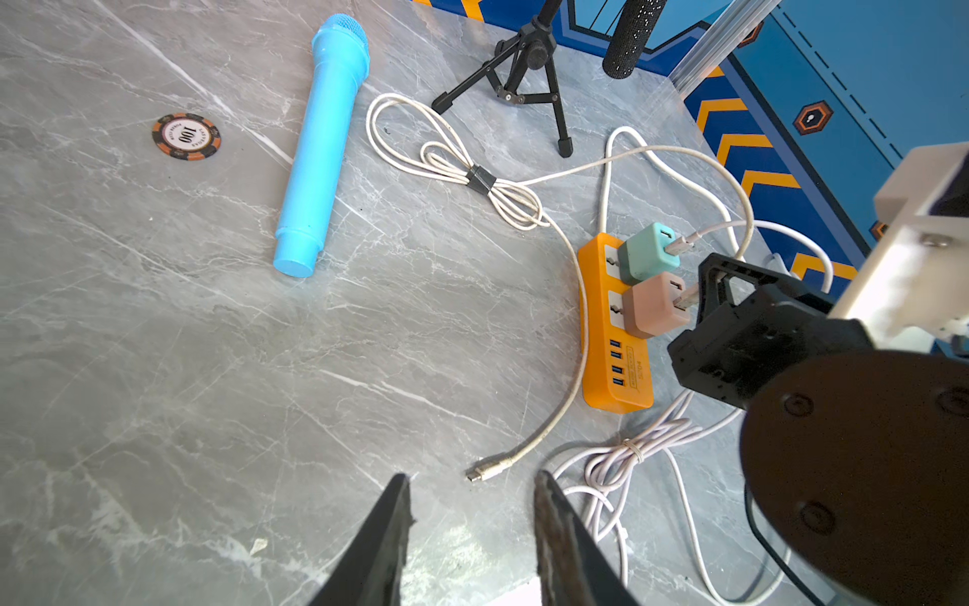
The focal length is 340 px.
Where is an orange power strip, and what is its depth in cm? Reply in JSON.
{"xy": [617, 382], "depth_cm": 28.1}
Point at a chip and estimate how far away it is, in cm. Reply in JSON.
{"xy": [186, 137], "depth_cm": 24.8}
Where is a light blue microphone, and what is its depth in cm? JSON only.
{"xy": [341, 51], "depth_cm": 28.6}
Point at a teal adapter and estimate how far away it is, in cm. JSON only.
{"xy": [644, 259], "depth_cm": 30.6}
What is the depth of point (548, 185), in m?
0.39
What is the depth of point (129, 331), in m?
0.20
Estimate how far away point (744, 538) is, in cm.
30.7
